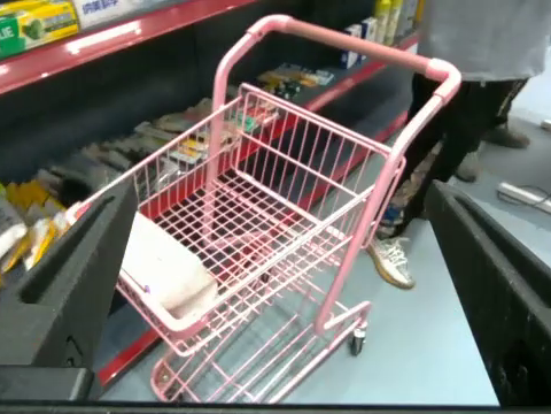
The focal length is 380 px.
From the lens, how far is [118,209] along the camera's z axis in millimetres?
108

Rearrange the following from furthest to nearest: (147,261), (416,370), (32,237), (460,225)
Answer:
(416,370) > (32,237) > (147,261) > (460,225)

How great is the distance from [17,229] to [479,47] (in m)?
1.079

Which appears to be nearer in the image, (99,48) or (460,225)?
(460,225)

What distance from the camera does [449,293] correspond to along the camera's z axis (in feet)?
4.141

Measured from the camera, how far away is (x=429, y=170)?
1097mm

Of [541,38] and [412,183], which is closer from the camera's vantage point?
[541,38]

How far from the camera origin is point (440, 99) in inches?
22.33

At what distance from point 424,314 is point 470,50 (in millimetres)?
760

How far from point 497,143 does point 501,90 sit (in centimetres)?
112.2

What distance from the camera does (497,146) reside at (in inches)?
73.99

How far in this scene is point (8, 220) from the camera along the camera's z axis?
0.759 m

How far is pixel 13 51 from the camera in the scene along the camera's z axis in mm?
543

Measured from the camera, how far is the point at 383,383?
105.8 cm

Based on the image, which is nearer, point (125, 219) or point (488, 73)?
point (125, 219)

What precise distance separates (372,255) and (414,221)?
263mm

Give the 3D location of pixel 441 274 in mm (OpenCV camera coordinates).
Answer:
(557, 227, 1309)

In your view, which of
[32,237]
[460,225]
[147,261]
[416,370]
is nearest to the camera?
[460,225]

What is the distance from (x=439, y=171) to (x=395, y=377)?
0.586 meters

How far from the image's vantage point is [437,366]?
43.15 inches

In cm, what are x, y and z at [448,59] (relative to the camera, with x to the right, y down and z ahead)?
(40.8, -35.0, 92.0)

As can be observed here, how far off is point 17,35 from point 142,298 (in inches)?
17.27

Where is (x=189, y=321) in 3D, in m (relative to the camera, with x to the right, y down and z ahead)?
(-0.106, 0.142, 0.461)
